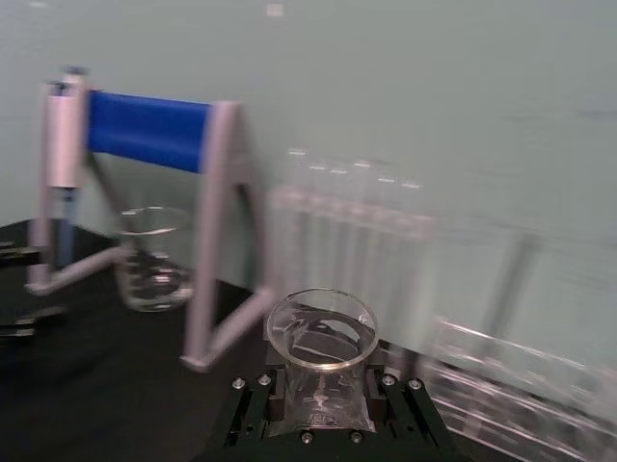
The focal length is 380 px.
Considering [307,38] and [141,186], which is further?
[141,186]

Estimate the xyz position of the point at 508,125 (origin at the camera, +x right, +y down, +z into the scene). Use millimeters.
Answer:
(175, -91, 325)

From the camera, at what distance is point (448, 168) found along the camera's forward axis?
36.3cm

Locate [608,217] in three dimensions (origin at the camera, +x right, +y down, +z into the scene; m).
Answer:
(0.252, -0.012, 0.313)

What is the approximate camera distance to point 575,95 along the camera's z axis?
0.296 metres

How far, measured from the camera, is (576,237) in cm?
33.0

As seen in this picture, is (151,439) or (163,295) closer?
(151,439)

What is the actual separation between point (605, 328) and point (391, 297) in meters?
0.201

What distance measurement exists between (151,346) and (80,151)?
243mm

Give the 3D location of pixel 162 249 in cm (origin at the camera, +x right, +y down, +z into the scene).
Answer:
(-22.7, 2.9, 59.8)

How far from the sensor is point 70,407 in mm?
356

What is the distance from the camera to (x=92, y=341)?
43.8 centimetres

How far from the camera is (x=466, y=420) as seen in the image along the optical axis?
0.362 m

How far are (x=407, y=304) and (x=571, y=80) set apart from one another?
0.868ft

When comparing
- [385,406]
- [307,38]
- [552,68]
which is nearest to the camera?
[385,406]

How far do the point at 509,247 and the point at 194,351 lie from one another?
33.7cm

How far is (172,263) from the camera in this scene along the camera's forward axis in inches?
22.55

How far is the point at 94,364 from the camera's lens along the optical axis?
0.406 meters

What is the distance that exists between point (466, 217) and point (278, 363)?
0.945ft

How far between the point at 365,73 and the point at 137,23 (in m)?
0.319

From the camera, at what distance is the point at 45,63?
60.0cm

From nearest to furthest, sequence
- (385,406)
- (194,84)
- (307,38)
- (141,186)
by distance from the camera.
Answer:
(385,406) < (307,38) < (194,84) < (141,186)

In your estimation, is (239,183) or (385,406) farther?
(239,183)
